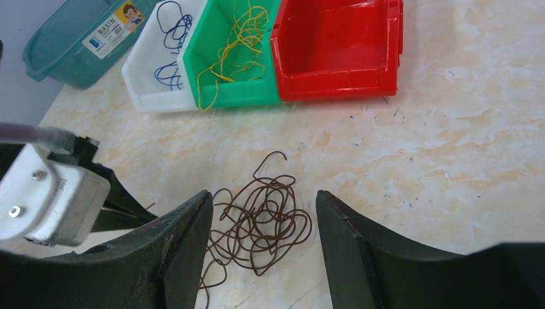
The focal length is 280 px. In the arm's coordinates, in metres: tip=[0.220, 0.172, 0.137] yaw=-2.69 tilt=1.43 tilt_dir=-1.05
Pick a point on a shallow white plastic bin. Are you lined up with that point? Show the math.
Shallow white plastic bin: pixel (155, 96)
Going straight down, the gripper lands at: (327, 247)
Offset right in the picture ≈ -0.212 m
Offset up in the picture ≈ 0.217 m
Picture right, in the arm's axes = (cos(yaw), sin(yaw)) = (cos(-2.69), sin(-2.69)) = (-0.900, -0.436)
Picture up, in the arm's axes = (-sin(yaw), cos(yaw)) = (0.436, -0.900)
Move = offset right · picture right + offset up · picture up = -0.212 · (-0.900, -0.436) + 0.217 · (0.436, -0.900) = (0.285, -0.103) m
Goal = tip + move = (0.220, 0.172) + (0.285, -0.103) = (0.505, 0.069) m
Distance to move = √(0.285² + (-0.103)²) = 0.303 m
Lined up (within 0.02 m)? 0.303 ≥ 0.02, so no
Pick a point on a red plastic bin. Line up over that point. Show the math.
Red plastic bin: pixel (337, 37)
Going straight down, the gripper lands at: (327, 247)
Offset right in the picture ≈ 0.044 m
Offset up in the picture ≈ 0.255 m
Picture right, in the arm's axes = (cos(yaw), sin(yaw)) = (cos(-2.69), sin(-2.69)) = (-0.900, -0.436)
Picture up, in the arm's axes = (-sin(yaw), cos(yaw)) = (0.436, -0.900)
Move = offset right · picture right + offset up · picture up = 0.044 · (-0.900, -0.436) + 0.255 · (0.436, -0.900) = (0.072, -0.249) m
Goal = tip + move = (0.220, 0.172) + (0.072, -0.249) = (0.292, -0.077) m
Distance to move = √(0.072² + (-0.249)²) = 0.259 m
Lined up before the move (within 0.02 m)? 0.259 ≥ 0.02, so no
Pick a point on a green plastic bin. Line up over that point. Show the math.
Green plastic bin: pixel (254, 93)
Going straight down, the gripper lands at: (327, 247)
Offset right in the picture ≈ -0.056 m
Offset up in the picture ≈ 0.169 m
Picture right, in the arm's axes = (cos(yaw), sin(yaw)) = (cos(-2.69), sin(-2.69)) = (-0.900, -0.436)
Picture up, in the arm's axes = (-sin(yaw), cos(yaw)) = (0.436, -0.900)
Move = offset right · picture right + offset up · picture up = -0.056 · (-0.900, -0.436) + 0.169 · (0.436, -0.900) = (0.124, -0.128) m
Goal = tip + move = (0.220, 0.172) + (0.124, -0.128) = (0.344, 0.044) m
Distance to move = √(0.124² + (-0.128)²) = 0.178 m
Lined up before the move (within 0.02 m)? 0.178 ≥ 0.02, so no
